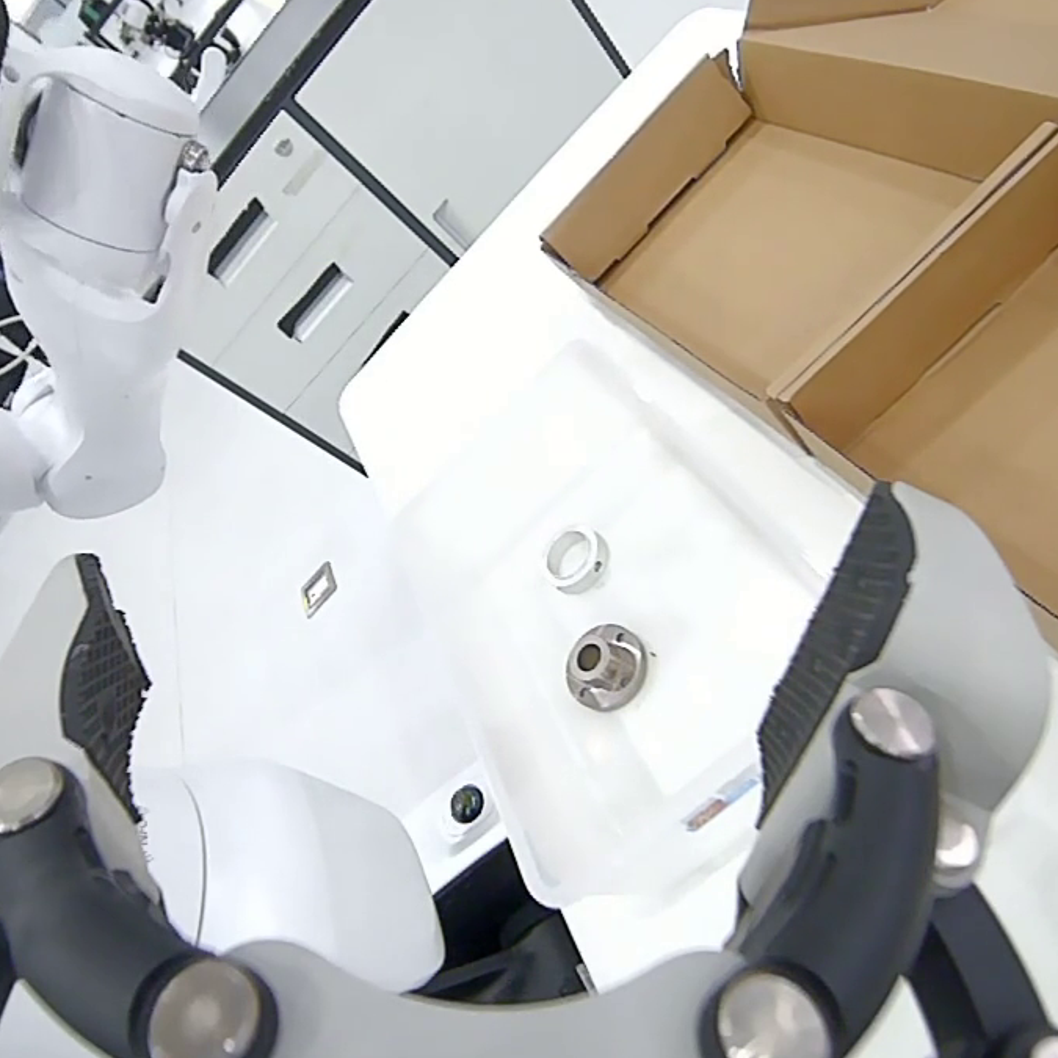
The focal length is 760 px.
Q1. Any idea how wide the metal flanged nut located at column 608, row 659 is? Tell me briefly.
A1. Best guess: 50 millimetres.

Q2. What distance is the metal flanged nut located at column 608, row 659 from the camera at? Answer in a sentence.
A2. The camera is 463 millimetres from the metal flanged nut located at column 608, row 659.

